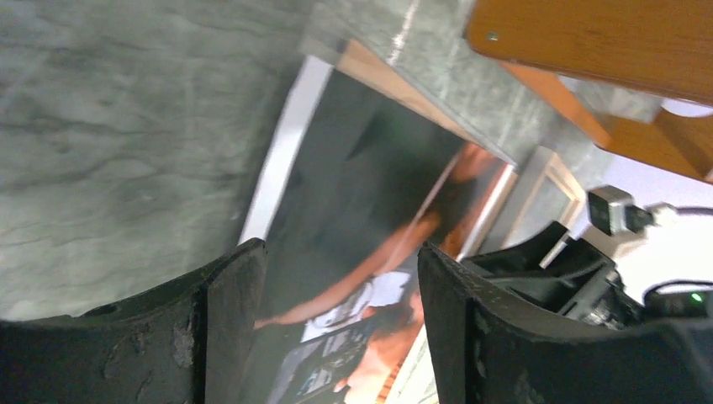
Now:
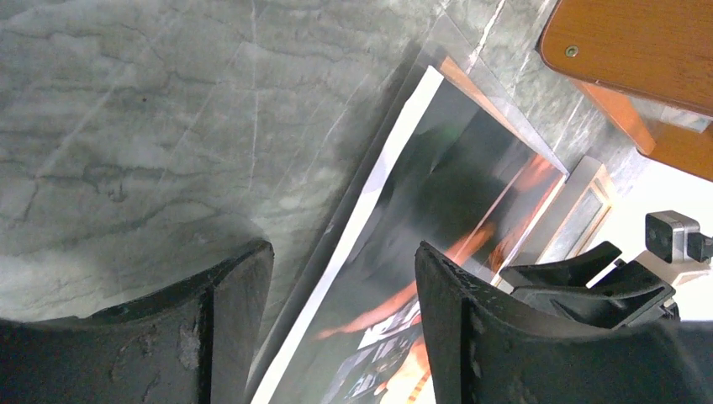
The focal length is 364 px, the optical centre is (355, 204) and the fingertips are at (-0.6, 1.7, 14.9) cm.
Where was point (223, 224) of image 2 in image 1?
[166, 183]
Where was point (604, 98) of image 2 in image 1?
[536, 83]
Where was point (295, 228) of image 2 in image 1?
[239, 194]
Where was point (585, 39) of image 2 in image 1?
[503, 25]
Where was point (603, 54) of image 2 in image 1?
[516, 36]
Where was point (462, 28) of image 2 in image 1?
[382, 13]
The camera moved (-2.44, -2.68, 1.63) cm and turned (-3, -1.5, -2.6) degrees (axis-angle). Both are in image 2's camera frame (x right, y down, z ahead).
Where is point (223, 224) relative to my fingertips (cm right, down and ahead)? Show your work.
Same point in image 1: (166, 183)
Lens distortion: small
Corrected for the turn = (166, 183) rotated by (3, 1.5, 2.6) degrees = (179, 156)
Shift in y = 156 - 224 = -68 px
Pixels from centre = 156 - 204 = -48 px
Depth = (focal length × move down - pixels from centre × move ahead) / shift = (364 × (-2.68) - (-48) × 1.63) / (-68) = (-975.52 - (-78.24)) / (-68) = -897.28 / (-68) = 13.2 cm
Right of the camera = (x - centre x) × depth / focal length = (223 - 355) × 13.2 / 364 = -4.8 cm
Down from the camera = (y - centre y) × depth / focal length = (224 - 204) × 13.2 / 364 = 0.7 cm
From the fingertips = (right, down, depth) - fingertips = (-4.8, 0.7, 13.2) - (-0.6, 1.7, 14.9) = (-4.2, -1.0, -1.7) cm
Between the fingers? no
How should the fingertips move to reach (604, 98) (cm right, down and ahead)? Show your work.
Same point in image 1: (536, 83)
Lens distortion: small
Corrected for the turn = (536, 83) rotated by (3, 1.5, 2.6) degrees = (558, 68)
Shift in x = 558 - 604 = -46 px
Pixels from centre = 558 - 355 = 203 px
Depth = (focal length × move right - pixels from centre × move ahead) / shift = (364 × (-2.44) - 203 × 1.63) / (-46) = (-888.16 - 330.89) / (-46) = -1219.05 / (-46) = 26.5 cm
Right of the camera ≈ 18.4 cm
Down from the camera ≈ -7.8 cm
From the fingertips = (right, down, depth) - fingertips = (18.4, -7.8, 26.5) - (-0.6, 1.7, 14.9) = (19.0, -9.5, 11.6) cm
Between the fingers? no
